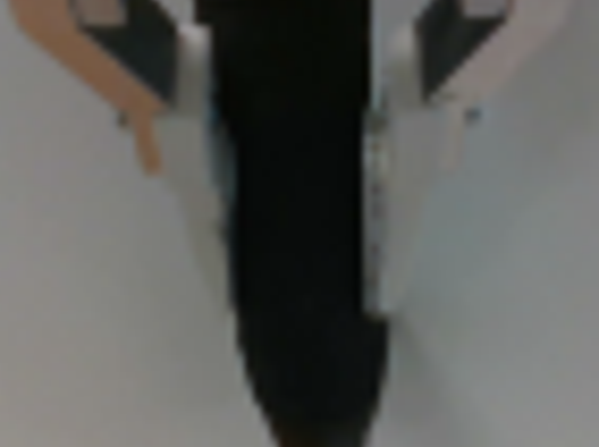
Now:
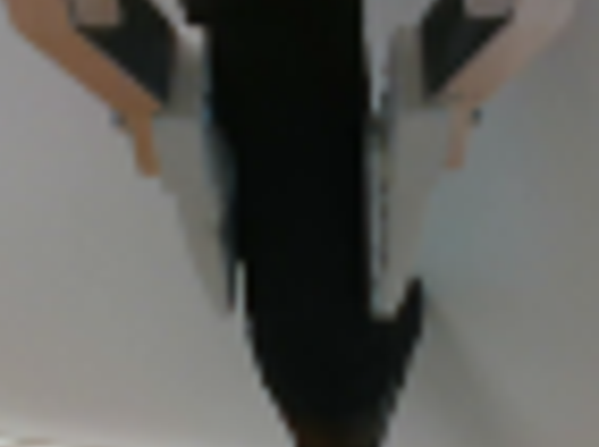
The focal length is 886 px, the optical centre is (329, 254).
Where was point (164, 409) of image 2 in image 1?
out of view
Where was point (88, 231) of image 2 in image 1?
out of view
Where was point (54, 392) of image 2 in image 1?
out of view
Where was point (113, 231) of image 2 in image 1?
out of view
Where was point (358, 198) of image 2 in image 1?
moved
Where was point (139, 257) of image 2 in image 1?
out of view
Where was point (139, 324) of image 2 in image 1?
out of view
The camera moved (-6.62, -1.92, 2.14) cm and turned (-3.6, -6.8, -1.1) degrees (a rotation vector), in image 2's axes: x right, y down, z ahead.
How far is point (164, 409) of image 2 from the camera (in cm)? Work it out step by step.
Match in image 1: out of view, so can't triangulate
Depth ~ 34.8 cm
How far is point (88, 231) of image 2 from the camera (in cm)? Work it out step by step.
Match in image 1: out of view, so can't triangulate
Depth ~ 29.8 cm
